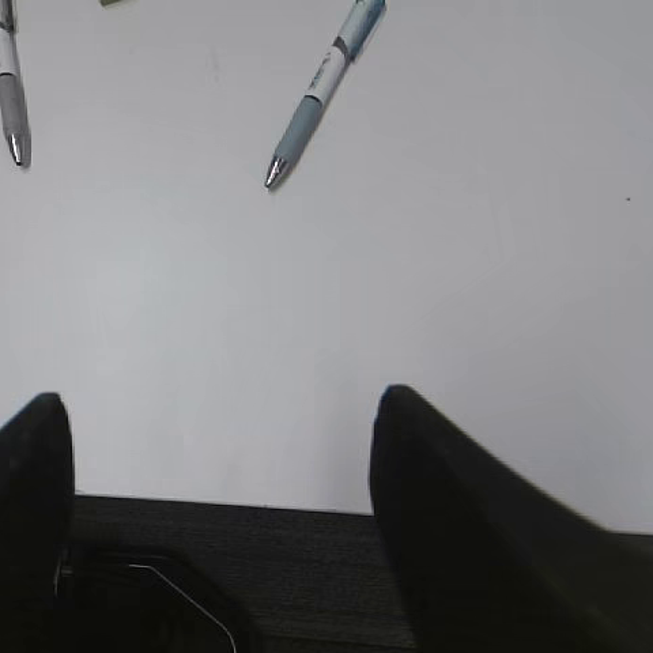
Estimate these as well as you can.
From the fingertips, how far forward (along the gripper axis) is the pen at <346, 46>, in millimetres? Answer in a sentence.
Only counting the approach direction, the pen at <346, 46> is forward of the fingertip plane by 281 mm.
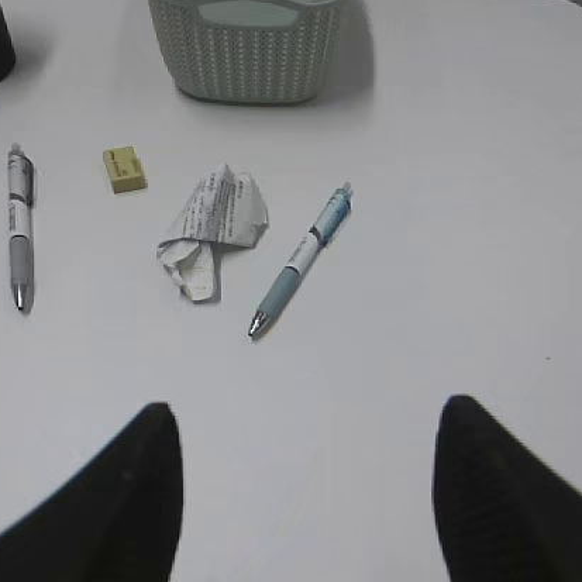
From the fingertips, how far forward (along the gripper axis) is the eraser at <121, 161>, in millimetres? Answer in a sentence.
Only counting the approach direction, the eraser at <121, 161> is forward of the fingertip plane by 377 mm.
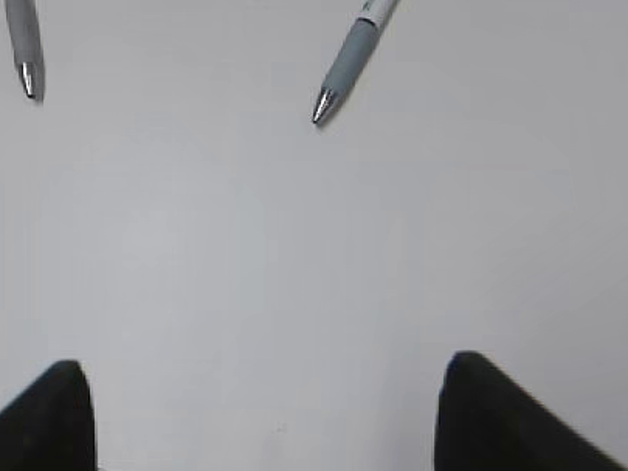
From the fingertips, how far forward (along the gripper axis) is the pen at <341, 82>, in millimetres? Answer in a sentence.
Only counting the approach direction, the pen at <341, 82> is forward of the fingertip plane by 243 mm.
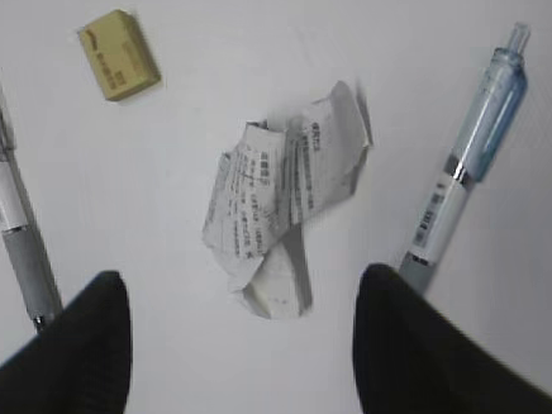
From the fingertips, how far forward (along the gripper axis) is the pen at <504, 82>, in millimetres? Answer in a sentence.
Only counting the approach direction, the pen at <504, 82> is forward of the fingertip plane by 115 mm.
